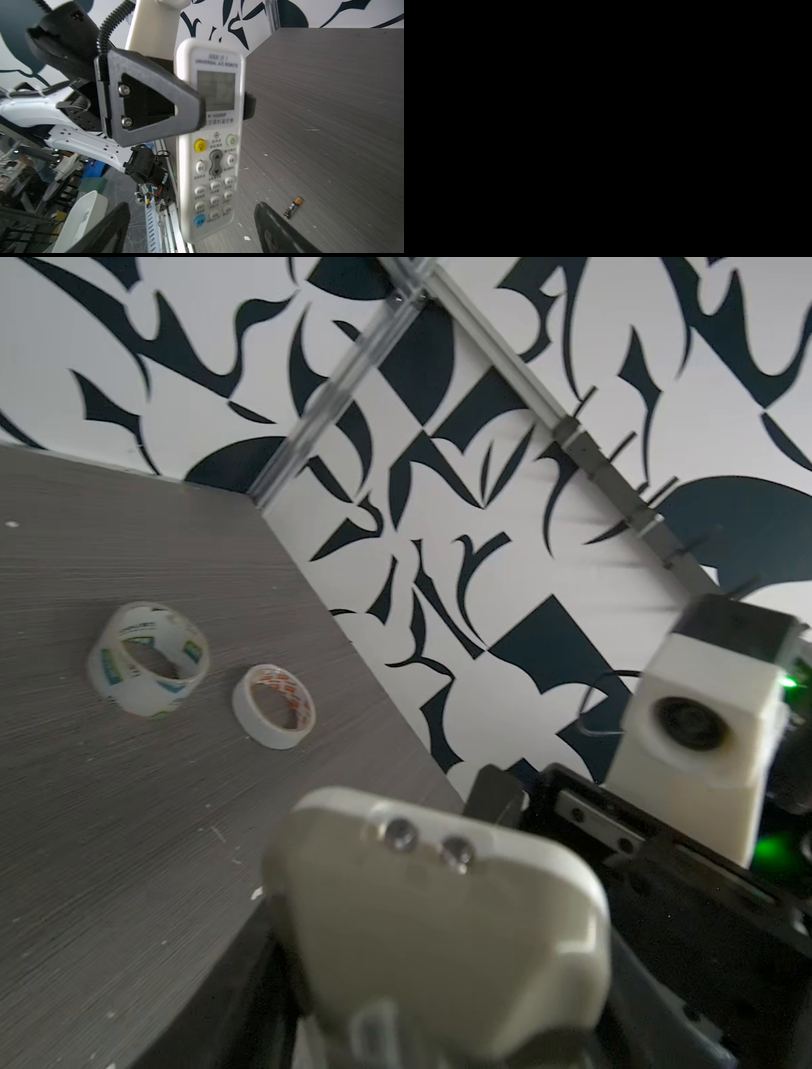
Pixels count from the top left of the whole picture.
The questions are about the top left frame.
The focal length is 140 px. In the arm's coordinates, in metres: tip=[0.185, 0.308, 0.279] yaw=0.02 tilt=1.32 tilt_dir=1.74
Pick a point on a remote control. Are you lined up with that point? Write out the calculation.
Remote control: pixel (209, 153)
Spot straight below the gripper: (190, 209)
Error right in the image ~ 0.024 m
Error up in the image ~ 0.022 m
Image right, in the arm's axes = (cos(yaw), sin(yaw)) = (cos(0.02), sin(0.02)) = (1.000, 0.020)
Image up, in the arm's axes = (-sin(yaw), cos(yaw)) = (-0.020, 1.000)
Move = error right * image right + error up * image up = 0.024 * (1.000, 0.020) + 0.022 * (-0.020, 1.000) = (0.024, 0.022) m
Goal = tip + move = (0.185, 0.308) + (0.024, 0.022) = (0.209, 0.330) m
Length of the move = sqrt(0.024**2 + 0.022**2) = 0.033 m
Lined up (within 0.02 m)? 0.033 >= 0.02, so no
